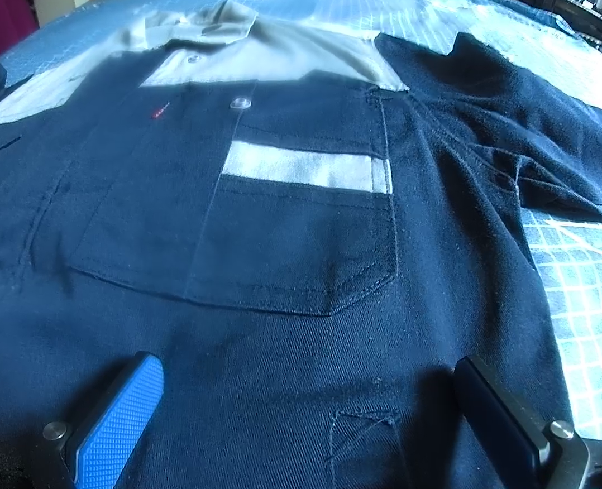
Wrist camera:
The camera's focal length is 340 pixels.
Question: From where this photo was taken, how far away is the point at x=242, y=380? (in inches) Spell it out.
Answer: four inches

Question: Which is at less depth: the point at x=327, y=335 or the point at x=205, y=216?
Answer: the point at x=327, y=335

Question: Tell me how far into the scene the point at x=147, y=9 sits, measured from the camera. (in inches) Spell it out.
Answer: seventeen inches

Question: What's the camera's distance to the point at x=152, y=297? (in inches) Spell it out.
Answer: five inches

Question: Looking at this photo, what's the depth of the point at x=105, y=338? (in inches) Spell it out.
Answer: four inches

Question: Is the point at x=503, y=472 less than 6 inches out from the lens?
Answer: yes

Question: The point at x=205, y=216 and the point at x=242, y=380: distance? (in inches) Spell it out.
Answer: three inches

